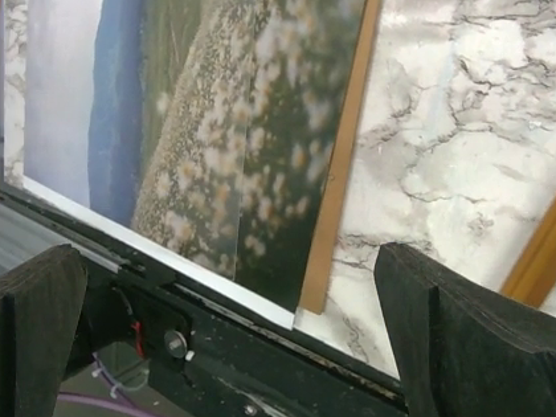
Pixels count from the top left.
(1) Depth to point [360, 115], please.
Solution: 15.3 inches.
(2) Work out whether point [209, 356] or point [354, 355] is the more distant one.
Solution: Point [209, 356].
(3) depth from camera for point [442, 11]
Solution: 13.5 inches.
